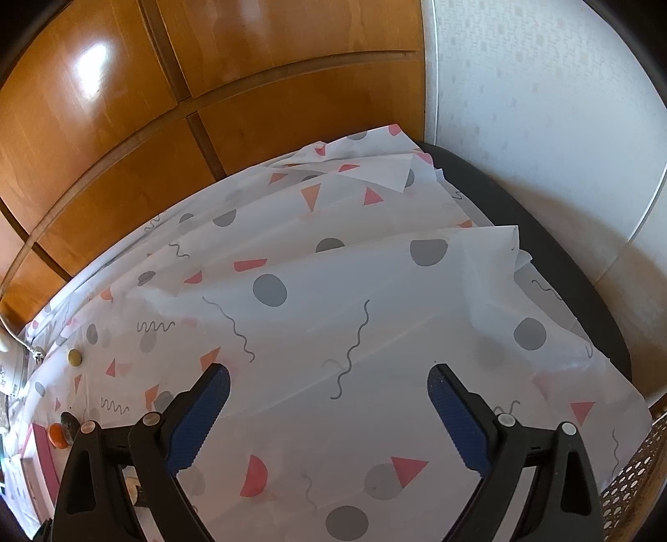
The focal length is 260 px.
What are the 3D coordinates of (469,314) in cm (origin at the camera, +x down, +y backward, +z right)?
(2.0, -19.1, 11.8)

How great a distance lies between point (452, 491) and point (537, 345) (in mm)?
132

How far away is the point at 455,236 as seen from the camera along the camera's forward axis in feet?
0.592

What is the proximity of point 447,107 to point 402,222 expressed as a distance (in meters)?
0.288

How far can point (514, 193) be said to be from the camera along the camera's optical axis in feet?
0.977

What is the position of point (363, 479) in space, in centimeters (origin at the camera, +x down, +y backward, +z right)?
(13.8, -15.0, 2.6)

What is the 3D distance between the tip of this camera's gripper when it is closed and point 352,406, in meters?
0.075

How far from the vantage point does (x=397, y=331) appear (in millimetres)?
204

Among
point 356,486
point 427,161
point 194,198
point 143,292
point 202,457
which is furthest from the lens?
point 194,198

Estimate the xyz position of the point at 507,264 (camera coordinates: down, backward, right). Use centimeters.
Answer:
(-2.4, -19.7, 16.9)

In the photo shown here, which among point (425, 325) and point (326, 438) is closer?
point (326, 438)

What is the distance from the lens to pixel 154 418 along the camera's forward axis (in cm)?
6.4

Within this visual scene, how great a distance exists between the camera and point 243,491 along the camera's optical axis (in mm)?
152

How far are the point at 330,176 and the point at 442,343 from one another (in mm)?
224

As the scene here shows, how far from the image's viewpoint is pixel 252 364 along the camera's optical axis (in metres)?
0.212

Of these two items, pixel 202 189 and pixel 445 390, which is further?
pixel 202 189

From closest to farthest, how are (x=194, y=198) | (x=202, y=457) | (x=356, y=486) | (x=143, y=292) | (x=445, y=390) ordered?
(x=445, y=390)
(x=356, y=486)
(x=202, y=457)
(x=143, y=292)
(x=194, y=198)

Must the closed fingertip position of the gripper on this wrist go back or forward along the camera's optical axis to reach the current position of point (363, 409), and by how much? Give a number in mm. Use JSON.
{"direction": "forward", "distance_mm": 50}

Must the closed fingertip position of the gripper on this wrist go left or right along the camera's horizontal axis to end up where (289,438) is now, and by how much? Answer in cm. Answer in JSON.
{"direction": "left", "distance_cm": 3.1}

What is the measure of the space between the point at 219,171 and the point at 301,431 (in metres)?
0.367

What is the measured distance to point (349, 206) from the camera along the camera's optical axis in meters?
0.286

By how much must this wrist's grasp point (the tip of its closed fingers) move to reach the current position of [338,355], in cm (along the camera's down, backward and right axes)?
(1.6, -7.4, 0.7)

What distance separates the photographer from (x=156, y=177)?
296 mm

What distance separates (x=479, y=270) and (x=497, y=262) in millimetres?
25

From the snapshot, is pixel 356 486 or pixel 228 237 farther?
pixel 228 237

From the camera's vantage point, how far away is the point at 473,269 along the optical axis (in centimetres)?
17.8

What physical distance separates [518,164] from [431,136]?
210 mm
